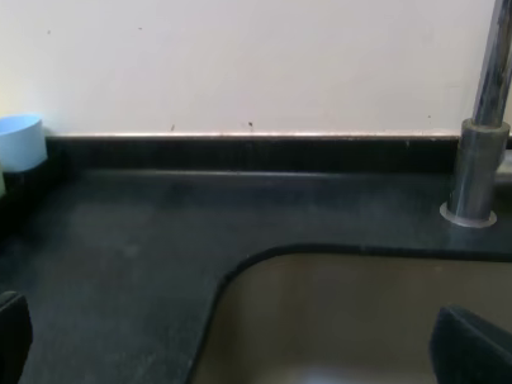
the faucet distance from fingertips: 13.6in.
